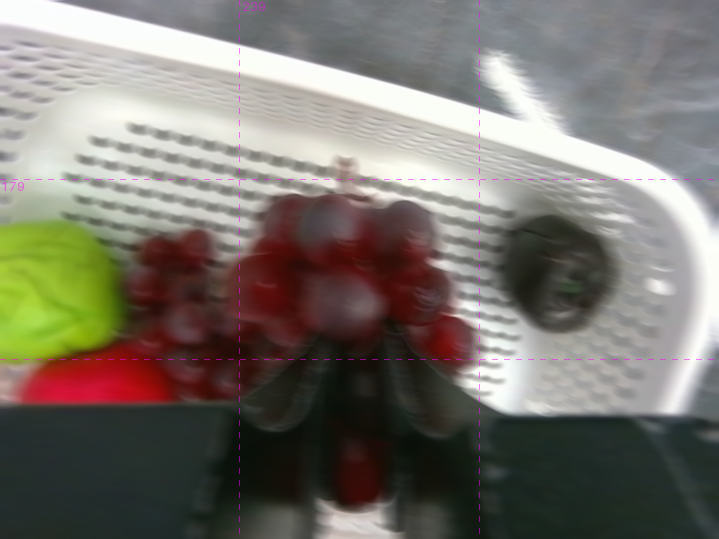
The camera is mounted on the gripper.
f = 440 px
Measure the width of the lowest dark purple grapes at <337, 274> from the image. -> 2.1 centimetres
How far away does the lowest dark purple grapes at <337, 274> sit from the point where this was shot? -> 12.3 centimetres
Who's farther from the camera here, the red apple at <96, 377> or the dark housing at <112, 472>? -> the red apple
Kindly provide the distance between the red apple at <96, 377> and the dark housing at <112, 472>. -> 20.7 centimetres
